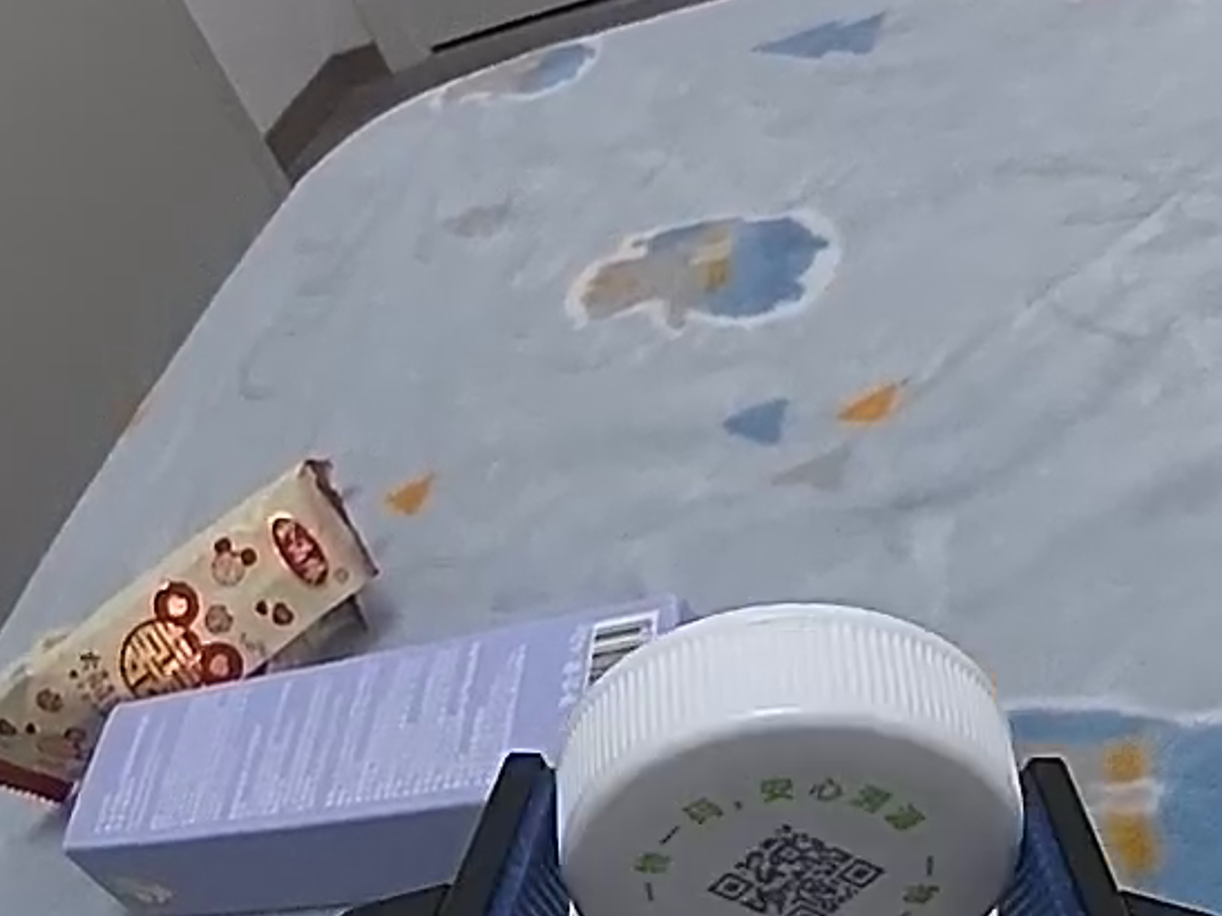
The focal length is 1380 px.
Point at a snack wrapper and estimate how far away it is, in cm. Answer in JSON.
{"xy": [280, 559], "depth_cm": 31.9}
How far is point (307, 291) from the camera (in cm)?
50.4
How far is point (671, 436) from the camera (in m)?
0.359
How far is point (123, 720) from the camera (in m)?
0.294
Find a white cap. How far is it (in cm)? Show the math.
Location: (787, 792)
Endpoints: (557, 799), (1019, 799)
Apparent size = 1019 - 557 = 462 px
Real size: about 3.7 cm
Distance from the camera = focal length * real size / apparent size = 1380 * 3.7 / 462 = 11.1 cm
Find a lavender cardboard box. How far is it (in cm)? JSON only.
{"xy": [329, 783], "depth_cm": 25.9}
